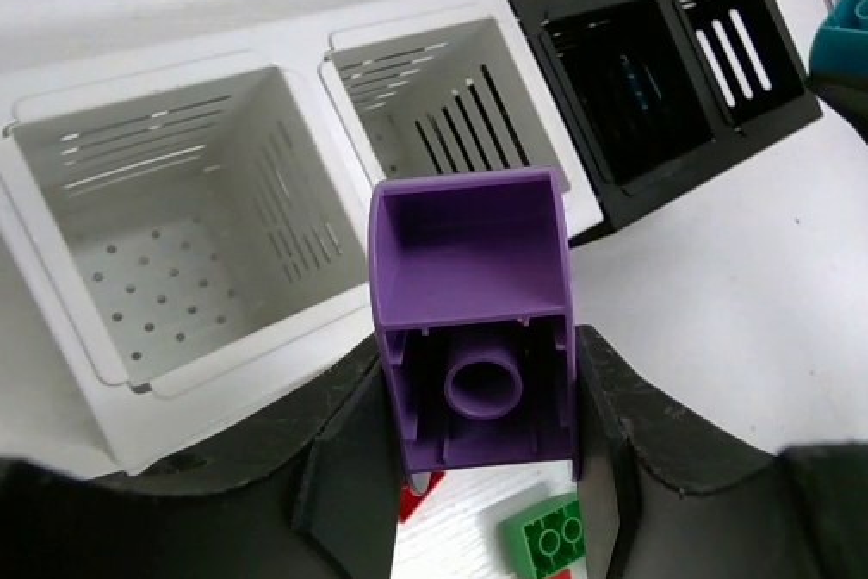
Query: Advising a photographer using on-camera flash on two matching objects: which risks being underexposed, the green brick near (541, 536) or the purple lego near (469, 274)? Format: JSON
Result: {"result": "the green brick"}
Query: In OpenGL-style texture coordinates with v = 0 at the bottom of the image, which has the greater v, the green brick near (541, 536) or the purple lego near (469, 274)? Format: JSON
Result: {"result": "the purple lego"}
